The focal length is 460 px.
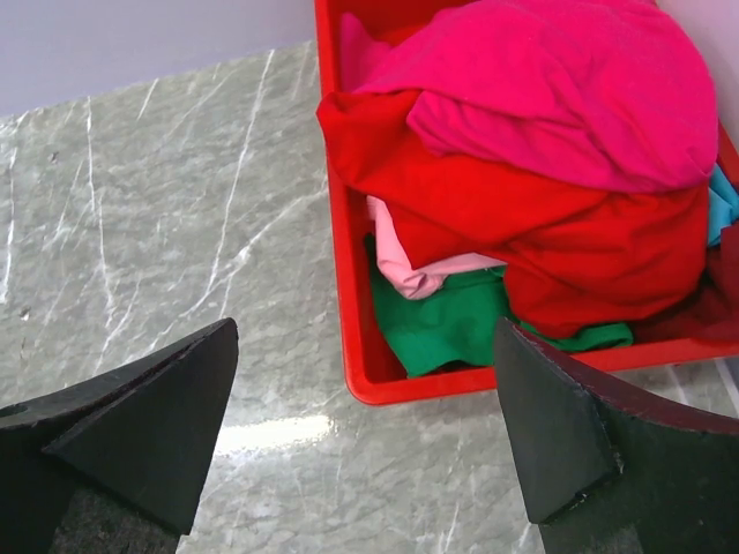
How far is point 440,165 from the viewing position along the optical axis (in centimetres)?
32.0

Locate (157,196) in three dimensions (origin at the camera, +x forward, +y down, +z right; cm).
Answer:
(48.3, -8.3, -23.6)

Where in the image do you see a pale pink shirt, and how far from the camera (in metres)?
(404, 260), 0.340 metres

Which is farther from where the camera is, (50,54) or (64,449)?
(50,54)

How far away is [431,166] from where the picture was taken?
0.32 m

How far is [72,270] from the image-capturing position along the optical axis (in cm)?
46.3

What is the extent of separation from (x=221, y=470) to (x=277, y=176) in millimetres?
281

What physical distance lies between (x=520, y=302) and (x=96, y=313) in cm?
39.4

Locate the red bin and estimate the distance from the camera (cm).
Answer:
[337,231], 34.2 cm

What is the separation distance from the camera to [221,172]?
18.95 inches

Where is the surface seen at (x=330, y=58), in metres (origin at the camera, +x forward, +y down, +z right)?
(0.410, -0.196, -0.043)

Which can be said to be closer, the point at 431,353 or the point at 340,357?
the point at 431,353

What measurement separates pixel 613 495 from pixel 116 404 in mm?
87

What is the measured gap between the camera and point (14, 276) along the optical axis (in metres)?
0.47

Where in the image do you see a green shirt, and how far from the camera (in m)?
(445, 323), 0.349 m

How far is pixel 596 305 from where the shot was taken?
0.32 meters

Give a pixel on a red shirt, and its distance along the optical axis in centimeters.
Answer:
(520, 219), 30.3 centimeters

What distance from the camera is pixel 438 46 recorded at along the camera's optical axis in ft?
1.11

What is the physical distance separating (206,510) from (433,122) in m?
0.34

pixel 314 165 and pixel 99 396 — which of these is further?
pixel 314 165

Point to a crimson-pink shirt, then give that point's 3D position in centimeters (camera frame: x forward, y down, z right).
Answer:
[554, 92], at (30.3, -12.2, 11.8)

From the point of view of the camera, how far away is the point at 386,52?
470 mm
